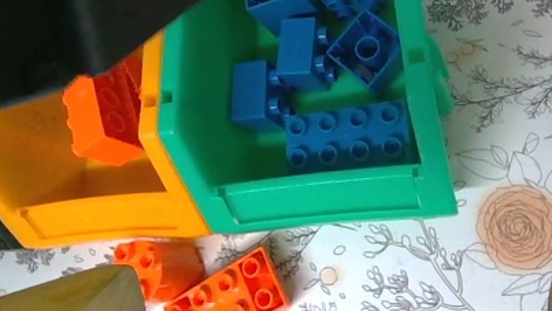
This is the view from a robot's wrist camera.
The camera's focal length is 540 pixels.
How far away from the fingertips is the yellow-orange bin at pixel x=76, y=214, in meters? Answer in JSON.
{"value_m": 0.236}
